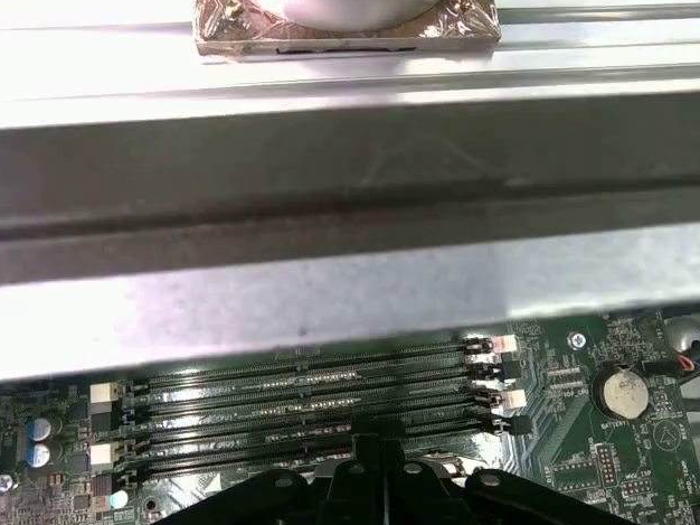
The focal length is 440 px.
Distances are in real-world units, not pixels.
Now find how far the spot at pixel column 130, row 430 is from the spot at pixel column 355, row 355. 0.088 m
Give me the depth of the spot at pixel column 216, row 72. 0.229 m
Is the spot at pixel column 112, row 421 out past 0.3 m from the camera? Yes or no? no
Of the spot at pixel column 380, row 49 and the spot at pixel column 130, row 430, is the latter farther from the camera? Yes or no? no
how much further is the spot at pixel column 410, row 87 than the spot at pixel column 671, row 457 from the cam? 0.055 m
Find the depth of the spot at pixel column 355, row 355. 0.179 m
